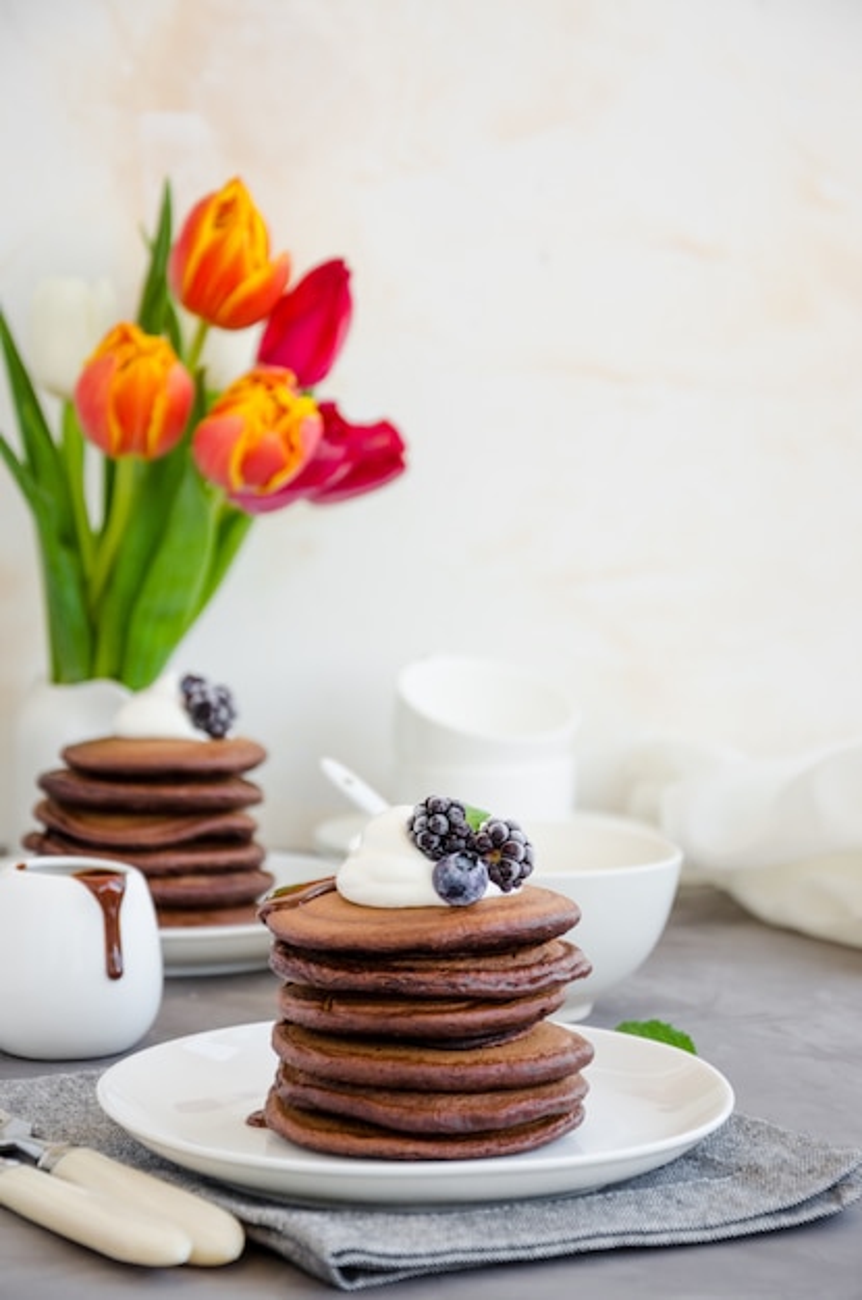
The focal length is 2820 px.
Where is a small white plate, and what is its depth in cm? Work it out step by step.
Position in the image: (254, 1159)
Endpoints: (104, 1109), (715, 1128)
Span in pixels = sqrt((715 - 104)^2 + (1128 - 1109)^2) = 611 px
Actual span: about 18.9 cm
Depth = focal length * actual span / span in pixels = 2820 * 18.9 / 611 = 87.2 cm
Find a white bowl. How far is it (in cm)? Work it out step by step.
Position in the image: (607, 894)
Endpoints: (599, 813), (615, 983)
Span in pixels = sqrt((615 - 599)^2 + (983 - 813)^2) = 171 px
Actual span: about 6.6 cm
Depth = focal length * actual span / span in pixels = 2820 * 6.6 / 171 = 108.8 cm
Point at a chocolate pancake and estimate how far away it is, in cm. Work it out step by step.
Position in the image: (416, 927)
Endpoints: (266, 923), (578, 918)
Span in pixels = sqrt((578 - 266)^2 + (923 - 918)^2) = 312 px
Actual span: about 9.3 cm
Depth = focal length * actual span / span in pixels = 2820 * 9.3 / 312 = 84.1 cm
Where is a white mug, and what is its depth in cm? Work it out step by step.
Position in the image: (485, 736)
Endpoints: (395, 702), (574, 773)
Span in pixels = sqrt((574 - 395)^2 + (773 - 702)^2) = 193 px
Actual span: about 9.5 cm
Depth = focal length * actual span / span in pixels = 2820 * 9.5 / 193 = 138.8 cm
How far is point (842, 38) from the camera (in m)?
1.59
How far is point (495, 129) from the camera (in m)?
1.55
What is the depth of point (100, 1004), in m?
1.02
